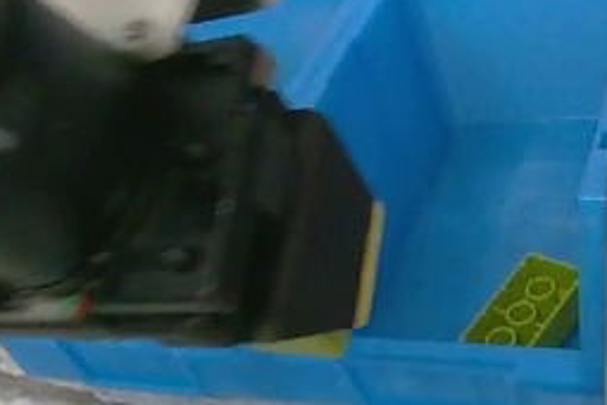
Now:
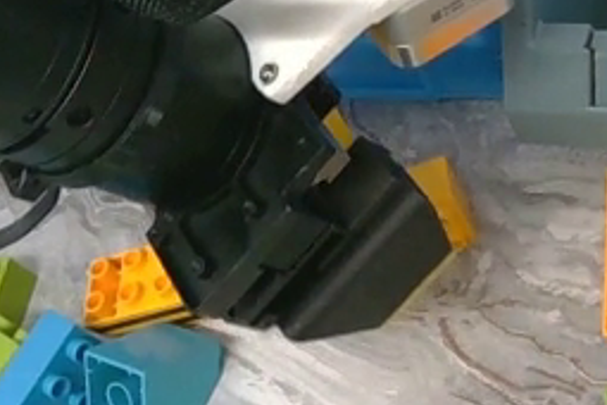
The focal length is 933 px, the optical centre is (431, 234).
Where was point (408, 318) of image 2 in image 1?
out of view
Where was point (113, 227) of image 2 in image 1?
out of view
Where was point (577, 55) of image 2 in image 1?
out of view
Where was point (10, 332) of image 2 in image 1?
out of view
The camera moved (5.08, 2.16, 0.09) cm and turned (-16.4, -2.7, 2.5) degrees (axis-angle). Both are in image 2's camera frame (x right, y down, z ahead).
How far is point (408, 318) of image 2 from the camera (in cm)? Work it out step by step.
In image 1: out of view, so can't triangulate
Depth ≈ 34.7 cm
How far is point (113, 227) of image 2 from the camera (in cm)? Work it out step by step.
In image 1: out of view, so can't triangulate
Depth ≈ 42.6 cm
